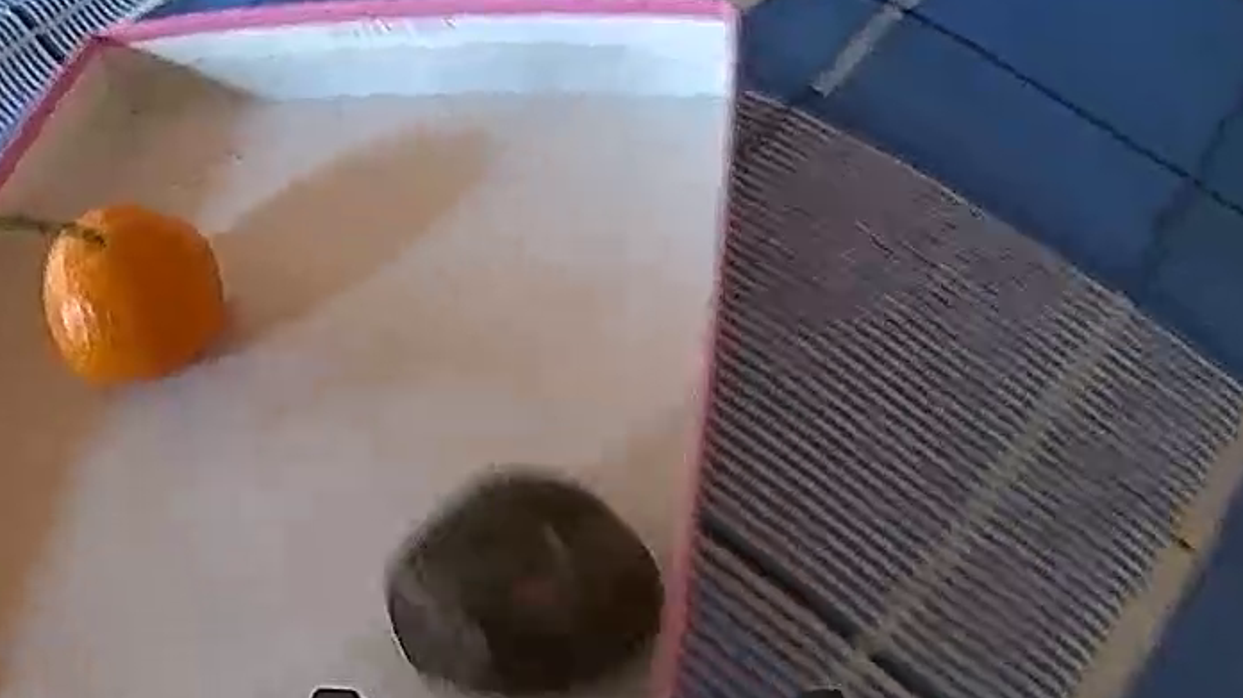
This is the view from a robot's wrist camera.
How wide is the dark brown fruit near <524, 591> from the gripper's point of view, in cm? about 4.1 cm
